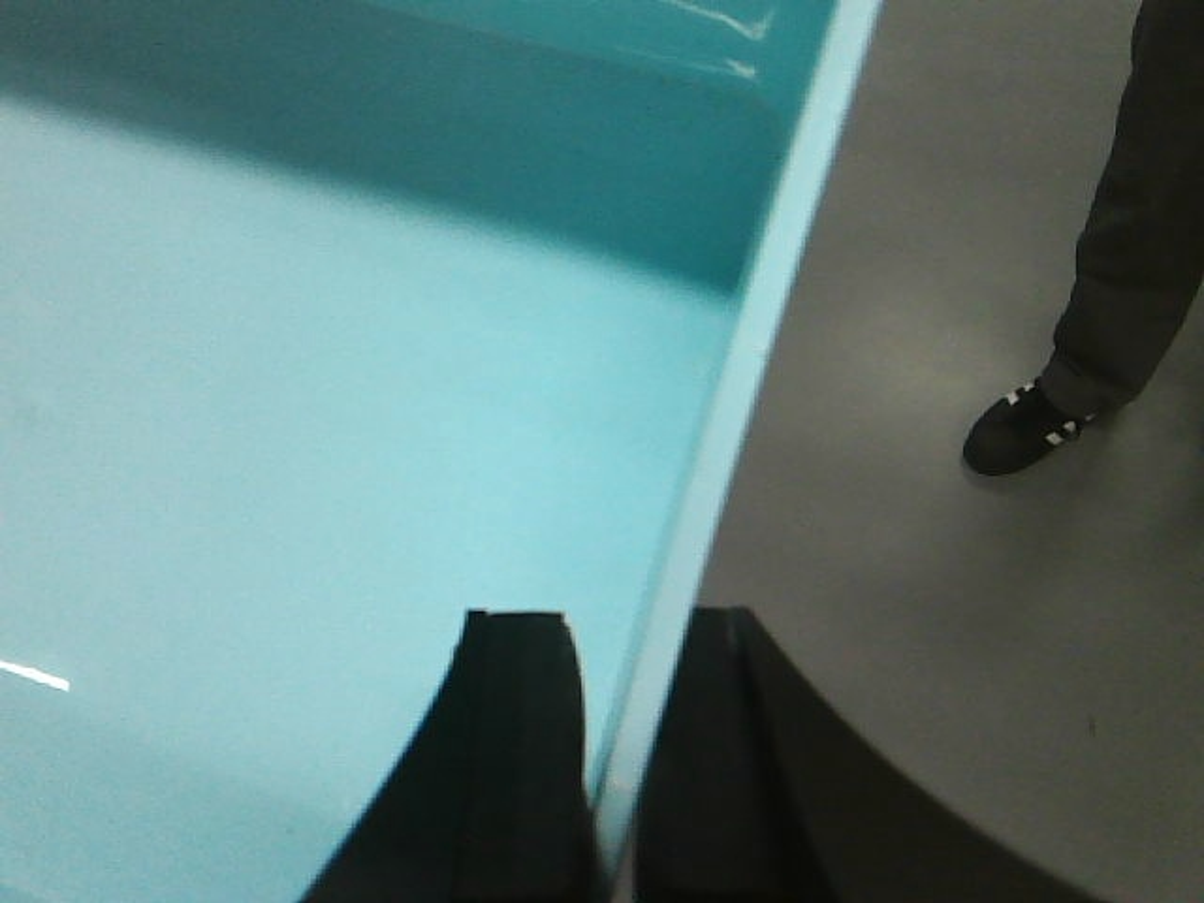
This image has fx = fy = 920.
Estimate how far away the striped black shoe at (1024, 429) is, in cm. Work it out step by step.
True span ≈ 9.4 cm
Edges: (1006, 398), (1041, 458)
Span in the image = √((1041 - 1006)² + (458 - 398)²) = 69 px
Depth = focal length × true span / span in the image = 920 × 9.4 / 69 = 125.3 cm
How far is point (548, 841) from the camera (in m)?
0.075
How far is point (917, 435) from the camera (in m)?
1.297
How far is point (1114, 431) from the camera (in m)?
1.312
